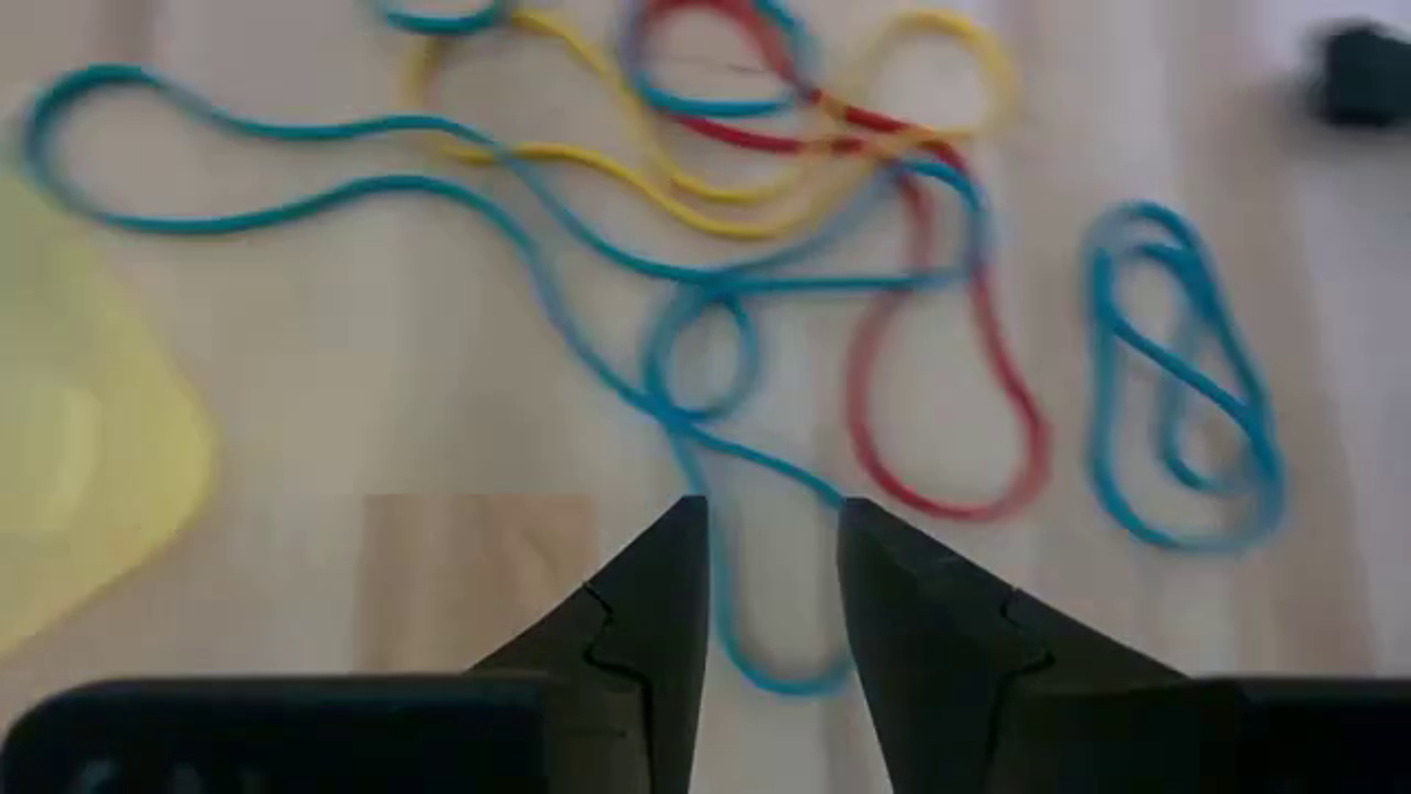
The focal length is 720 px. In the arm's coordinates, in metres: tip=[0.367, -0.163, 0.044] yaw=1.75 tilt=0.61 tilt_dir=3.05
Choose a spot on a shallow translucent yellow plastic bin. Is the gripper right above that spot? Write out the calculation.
Shallow translucent yellow plastic bin: pixel (104, 431)
Spot straight below the gripper: (735, 539)
Error right in the picture ≈ -0.114 m
Error up in the picture ≈ 0.019 m
Picture right, in the arm's axes = (cos(yaw), sin(yaw)) = (cos(1.75), sin(1.75)) = (-0.178, 0.984)
Picture up, in the arm's axes = (-sin(yaw), cos(yaw)) = (-0.984, -0.178)
Move = error right · picture right + error up · picture up = -0.114 · (-0.178, 0.984) + 0.019 · (-0.984, -0.178) = (0.002, -0.116) m
New position = tip + move = (0.367, -0.163) + (0.002, -0.116) = (0.369, -0.279) m
Distance to move = √(0.002² + (-0.116)²) = 0.116 m
Lined up (within 0.02 m)? 0.116 ≥ 0.02, so no
